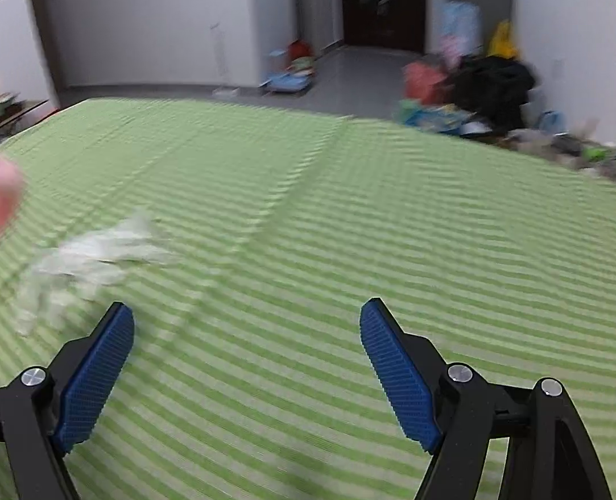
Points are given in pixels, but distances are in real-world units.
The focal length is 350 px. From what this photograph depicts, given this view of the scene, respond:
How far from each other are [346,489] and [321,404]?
0.057 m

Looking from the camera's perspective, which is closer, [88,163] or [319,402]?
[319,402]

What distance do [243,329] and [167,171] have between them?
0.249m

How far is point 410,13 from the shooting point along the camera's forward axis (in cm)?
354.8

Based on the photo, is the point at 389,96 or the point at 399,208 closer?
the point at 399,208

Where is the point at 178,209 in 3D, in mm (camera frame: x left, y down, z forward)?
(131, -40, 335)

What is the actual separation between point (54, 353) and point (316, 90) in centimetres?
290.9

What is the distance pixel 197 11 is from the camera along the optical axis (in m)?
2.273

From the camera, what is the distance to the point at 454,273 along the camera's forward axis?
27.4 cm

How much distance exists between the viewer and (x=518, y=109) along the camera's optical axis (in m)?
1.355

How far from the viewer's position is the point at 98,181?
0.379 metres

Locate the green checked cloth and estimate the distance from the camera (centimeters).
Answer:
(306,232), 31.2 centimeters

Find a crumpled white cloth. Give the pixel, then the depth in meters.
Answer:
[91, 265], 0.274 meters

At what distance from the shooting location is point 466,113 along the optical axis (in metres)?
1.525

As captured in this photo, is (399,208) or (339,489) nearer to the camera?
(339,489)

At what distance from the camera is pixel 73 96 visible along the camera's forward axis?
3.004 meters

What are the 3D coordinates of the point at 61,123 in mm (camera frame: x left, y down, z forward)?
(503, -255, 557)

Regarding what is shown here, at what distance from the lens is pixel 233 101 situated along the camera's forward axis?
257.4 centimetres

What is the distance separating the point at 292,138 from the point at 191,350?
31.9 cm
